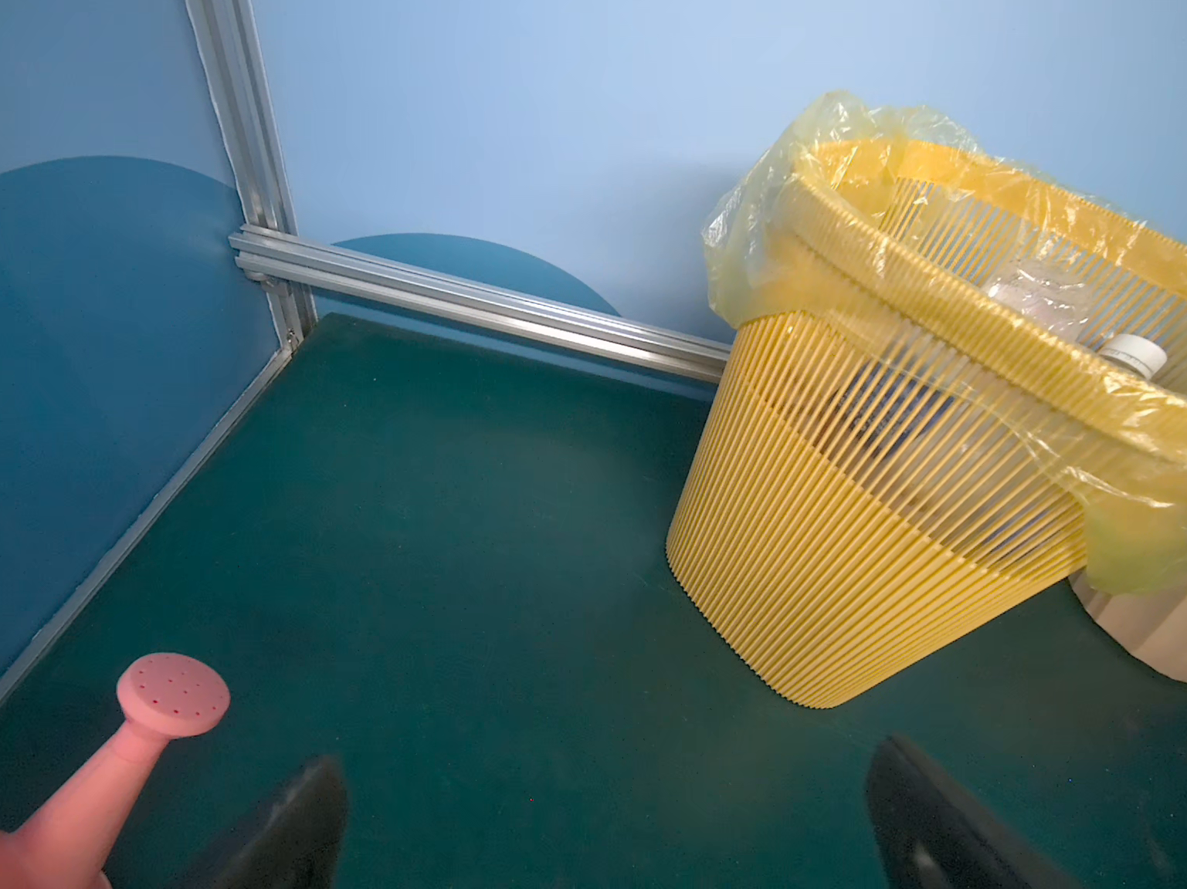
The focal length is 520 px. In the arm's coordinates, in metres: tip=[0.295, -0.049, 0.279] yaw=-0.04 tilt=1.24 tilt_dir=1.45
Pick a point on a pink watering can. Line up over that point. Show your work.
Pink watering can: at (49, 848)
Going straight down, the gripper lands: below the image
Offset right in the image ≈ -0.182 m
Offset up in the image ≈ 0.016 m
Image right, in the arm's axes = (cos(yaw), sin(yaw)) = (cos(-0.04), sin(-0.04)) = (0.999, -0.040)
Image up, in the arm's axes = (-sin(yaw), cos(yaw)) = (0.040, 0.999)
Move = offset right × image right + offset up × image up = -0.182 × (0.999, -0.040) + 0.016 × (0.040, 0.999) = (-0.181, 0.023) m
New position = tip + move = (0.295, -0.049) + (-0.181, 0.023) = (0.114, -0.026) m
Length of the move = √((-0.181)² + 0.023²) = 0.182 m
Lined up to begin with (within 0.02 m)? 0.182 ≥ 0.02, so no
